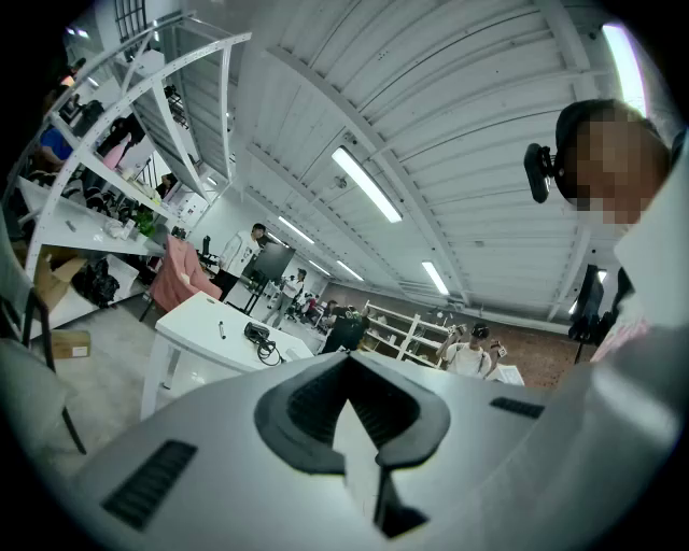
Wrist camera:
Compared with the spot at 225,168, is the spot at 242,179 farther from the camera?
=> Yes.
Estimate depth: the spot at 241,350. (Unit: metres)
=> 0.56 meters.
For the spot at 248,174 and the spot at 273,331, which is farther from the camera?
=> The spot at 248,174.
distance from camera to the spot at 332,215, in metres?
=> 3.34 meters.
Tell me how far into the scene the spot at 363,141 sits, measured from the camera. (Unit: metres)
=> 1.41 meters.
